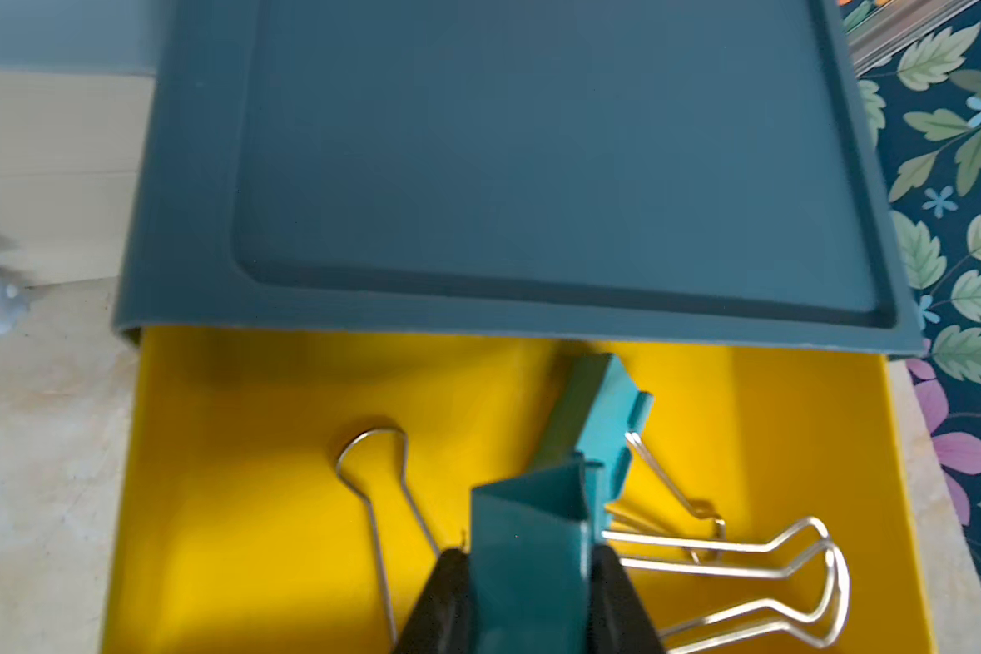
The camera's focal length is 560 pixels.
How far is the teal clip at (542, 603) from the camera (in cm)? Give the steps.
Physical size ≈ 1.6 cm
Endpoints: (475, 602), (588, 604)
Apparent size = √((588 - 475)² + (604 - 602)²) = 113 px
Depth = focal length · physical size / apparent size = 560 · 1.6 / 113 = 7.9 cm
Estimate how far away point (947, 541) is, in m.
0.482
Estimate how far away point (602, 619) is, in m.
0.079
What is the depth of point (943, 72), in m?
0.530
